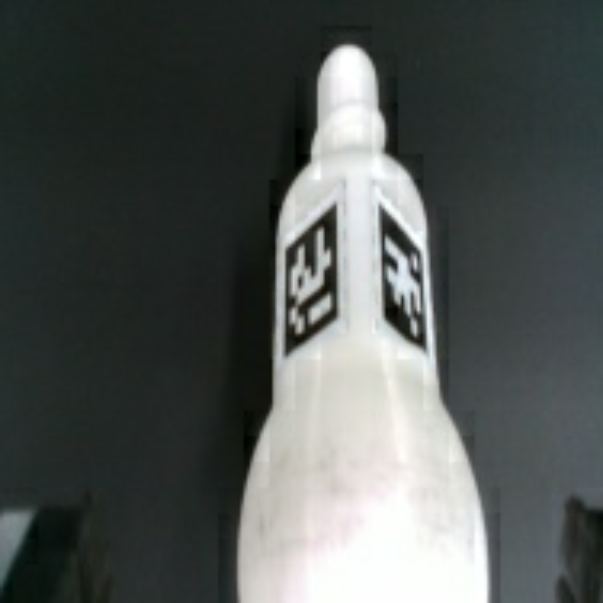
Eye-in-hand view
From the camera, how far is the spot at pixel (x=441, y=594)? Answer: 10.3cm
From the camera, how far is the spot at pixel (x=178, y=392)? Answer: 16.5cm
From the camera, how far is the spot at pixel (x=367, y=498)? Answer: 10.4cm
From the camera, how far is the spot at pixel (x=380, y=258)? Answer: 13.1cm
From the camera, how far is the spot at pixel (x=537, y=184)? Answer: 18.6cm
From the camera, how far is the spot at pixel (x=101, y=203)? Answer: 17.7cm
